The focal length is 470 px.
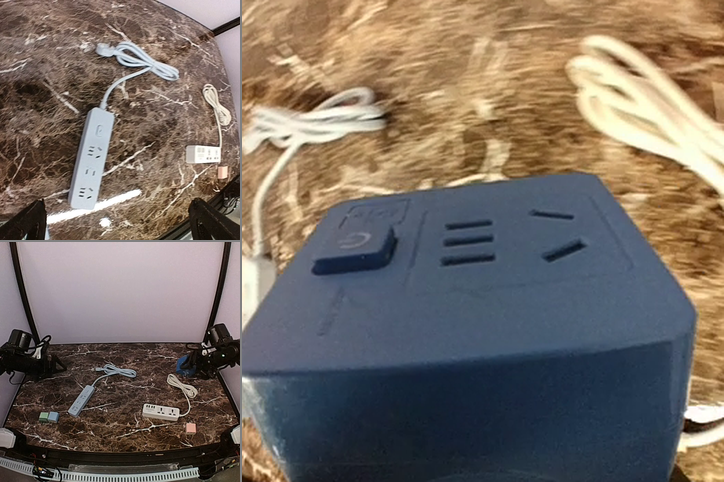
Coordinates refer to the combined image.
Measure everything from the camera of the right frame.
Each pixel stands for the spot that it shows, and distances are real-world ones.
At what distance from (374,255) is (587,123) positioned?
0.759 feet

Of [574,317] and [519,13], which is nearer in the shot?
[574,317]

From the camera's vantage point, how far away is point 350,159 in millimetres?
392

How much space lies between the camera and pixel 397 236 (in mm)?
79

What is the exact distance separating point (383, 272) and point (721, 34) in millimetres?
244

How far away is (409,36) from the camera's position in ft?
1.13

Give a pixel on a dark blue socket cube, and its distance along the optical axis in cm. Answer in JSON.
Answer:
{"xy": [476, 340], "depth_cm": 5.1}

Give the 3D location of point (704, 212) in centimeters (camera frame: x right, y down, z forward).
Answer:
(12.2, -1.5, 24.1)

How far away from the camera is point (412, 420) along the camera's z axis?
0.05 meters

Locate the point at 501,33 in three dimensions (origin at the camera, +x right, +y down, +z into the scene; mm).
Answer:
(12, -141, 300)

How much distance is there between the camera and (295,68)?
43.1 centimetres

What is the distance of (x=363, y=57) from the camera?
374mm

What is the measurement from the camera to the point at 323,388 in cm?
5.0

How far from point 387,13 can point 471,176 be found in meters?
0.17

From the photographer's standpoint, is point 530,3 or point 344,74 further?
point 344,74

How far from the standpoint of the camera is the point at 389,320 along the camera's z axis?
57mm

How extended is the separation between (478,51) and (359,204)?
9.89 inches

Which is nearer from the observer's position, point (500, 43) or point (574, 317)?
point (574, 317)
